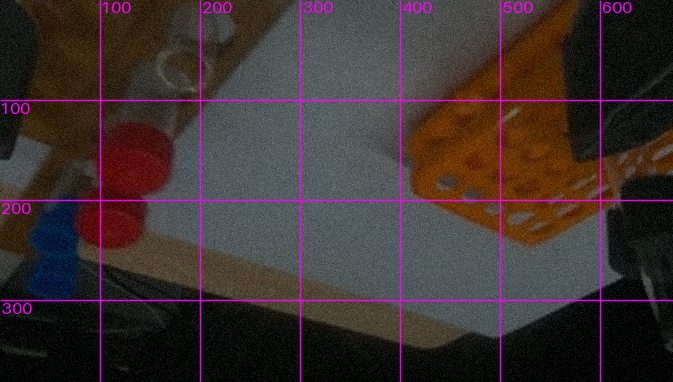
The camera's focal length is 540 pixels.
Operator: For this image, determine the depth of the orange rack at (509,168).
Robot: about 0.31 metres
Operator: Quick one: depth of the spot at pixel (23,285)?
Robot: about 1.66 metres
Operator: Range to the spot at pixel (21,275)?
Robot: about 1.61 metres
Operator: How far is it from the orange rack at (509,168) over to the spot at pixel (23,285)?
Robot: about 1.72 metres
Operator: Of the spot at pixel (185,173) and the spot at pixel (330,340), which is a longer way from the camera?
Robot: the spot at pixel (330,340)
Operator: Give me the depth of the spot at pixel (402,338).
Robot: about 0.66 metres
